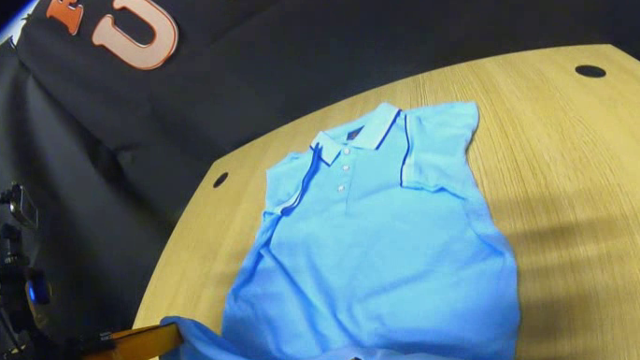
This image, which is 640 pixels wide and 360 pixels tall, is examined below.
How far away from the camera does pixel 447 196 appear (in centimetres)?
27.9

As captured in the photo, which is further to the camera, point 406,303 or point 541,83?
point 541,83

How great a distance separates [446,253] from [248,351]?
23.1 cm

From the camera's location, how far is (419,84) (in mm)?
527

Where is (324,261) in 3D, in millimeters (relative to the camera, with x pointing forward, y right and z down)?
(303, 4, 96)

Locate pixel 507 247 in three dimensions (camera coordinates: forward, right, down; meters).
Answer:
(0.196, 0.147, 0.055)

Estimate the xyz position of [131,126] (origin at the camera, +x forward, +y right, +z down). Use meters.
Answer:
(0.688, -0.513, -0.190)

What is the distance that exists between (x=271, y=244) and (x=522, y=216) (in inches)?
11.65

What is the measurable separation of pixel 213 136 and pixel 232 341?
612 millimetres

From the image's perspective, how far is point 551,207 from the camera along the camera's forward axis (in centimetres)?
20.3

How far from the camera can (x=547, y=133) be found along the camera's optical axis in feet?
0.871

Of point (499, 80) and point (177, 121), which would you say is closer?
point (499, 80)

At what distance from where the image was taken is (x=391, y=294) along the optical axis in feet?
0.752

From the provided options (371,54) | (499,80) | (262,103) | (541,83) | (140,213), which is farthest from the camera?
(140,213)

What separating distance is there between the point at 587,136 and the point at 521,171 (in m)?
0.103

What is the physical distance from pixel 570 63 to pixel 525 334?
1.620 feet

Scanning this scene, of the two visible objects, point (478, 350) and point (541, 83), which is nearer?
point (478, 350)

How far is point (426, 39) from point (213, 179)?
2.035ft

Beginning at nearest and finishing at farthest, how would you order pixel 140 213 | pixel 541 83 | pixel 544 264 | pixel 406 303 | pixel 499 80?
1. pixel 544 264
2. pixel 406 303
3. pixel 541 83
4. pixel 499 80
5. pixel 140 213

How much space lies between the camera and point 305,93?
0.651m

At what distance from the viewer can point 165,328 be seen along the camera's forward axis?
21.2cm

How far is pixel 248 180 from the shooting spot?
606 mm

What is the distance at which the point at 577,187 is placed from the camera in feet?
0.650
